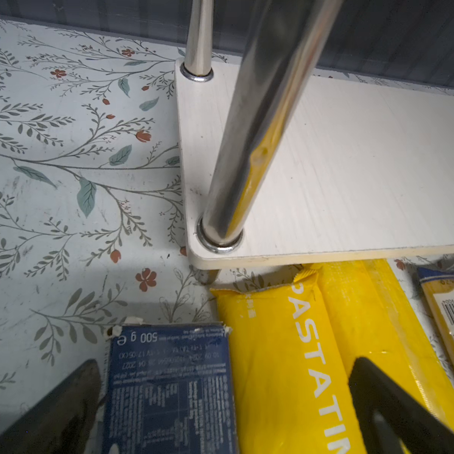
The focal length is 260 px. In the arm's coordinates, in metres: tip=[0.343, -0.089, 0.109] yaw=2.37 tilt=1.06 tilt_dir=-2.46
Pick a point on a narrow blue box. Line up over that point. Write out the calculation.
Narrow blue box: at (170, 407)
Going straight down, the gripper lands at: (203, 382)
Gap right in the image ≈ -0.017 m
Gap up in the image ≈ -0.011 m
Image right, in the arm's axes = (cos(yaw), sin(yaw)) = (cos(2.37), sin(2.37)) = (-0.717, 0.697)
Image up, in the arm's axes = (-sin(yaw), cos(yaw)) = (-0.697, -0.717)
Move = gap right * image right + gap up * image up = -0.017 * (-0.717, 0.697) + (-0.011) * (-0.697, -0.717) = (0.020, -0.004) m
New position = tip + move = (0.343, -0.089) + (0.020, -0.004) = (0.363, -0.093) m
Length of the move = sqrt(0.020^2 + (-0.004)^2) = 0.02040 m
Lined up before moving (within 0.02 m)? 0.02040 >= 0.02, so no
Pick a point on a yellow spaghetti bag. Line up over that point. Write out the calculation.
Yellow spaghetti bag: at (294, 407)
Going straight down, the gripper lands at: (203, 382)
Gap right in the image ≈ 0.057 m
Gap up in the image ≈ -0.011 m
Image right, in the arm's axes = (cos(yaw), sin(yaw)) = (cos(2.37), sin(2.37)) = (-0.717, 0.697)
Image up, in the arm's axes = (-sin(yaw), cos(yaw)) = (-0.697, -0.717)
Move = gap right * image right + gap up * image up = 0.057 * (-0.717, 0.697) + (-0.011) * (-0.697, -0.717) = (-0.033, 0.048) m
New position = tip + move = (0.343, -0.089) + (-0.033, 0.048) = (0.310, -0.041) m
Length of the move = sqrt((-0.033)^2 + 0.048^2) = 0.058 m
Lined up before moving (within 0.02 m)? 0.058 >= 0.02, so no
